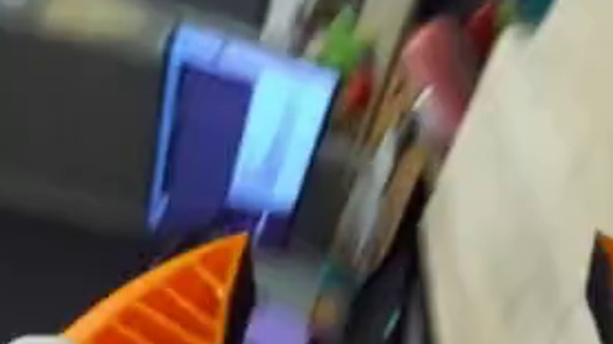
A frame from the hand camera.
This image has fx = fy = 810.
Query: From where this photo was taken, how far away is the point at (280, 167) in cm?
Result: 168
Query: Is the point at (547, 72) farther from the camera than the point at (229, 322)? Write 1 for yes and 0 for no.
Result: 1
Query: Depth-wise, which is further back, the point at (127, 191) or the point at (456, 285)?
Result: point at (127, 191)
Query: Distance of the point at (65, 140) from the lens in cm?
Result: 256
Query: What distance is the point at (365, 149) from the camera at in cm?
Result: 183
